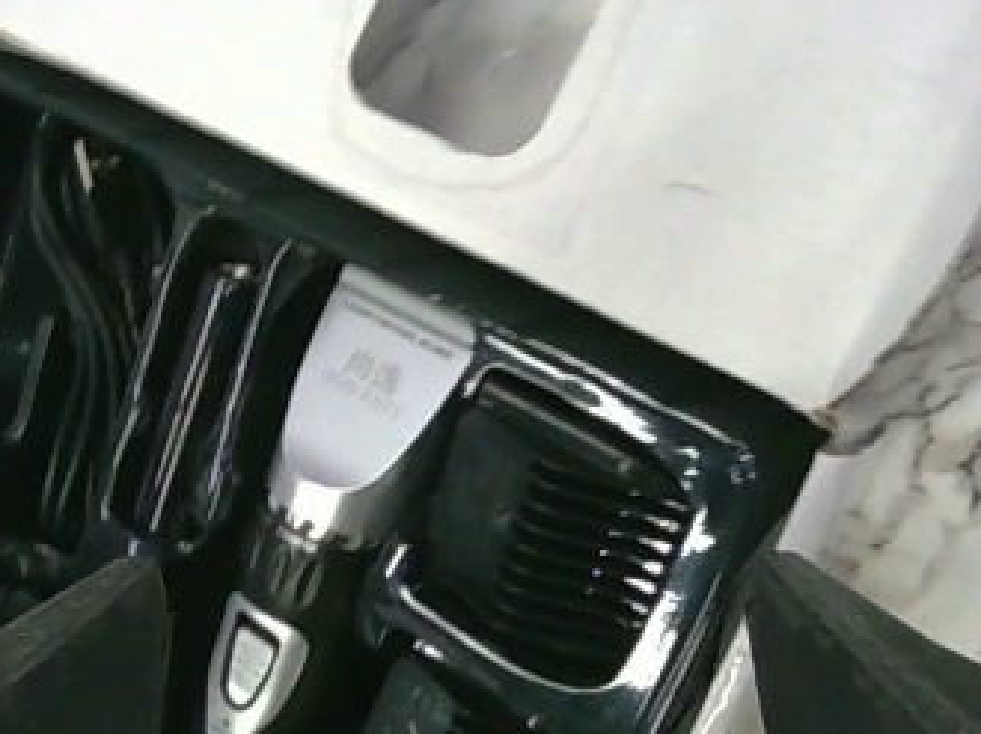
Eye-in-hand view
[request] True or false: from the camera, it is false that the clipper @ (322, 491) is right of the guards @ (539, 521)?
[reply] true
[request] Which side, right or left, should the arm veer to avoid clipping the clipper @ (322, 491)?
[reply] right
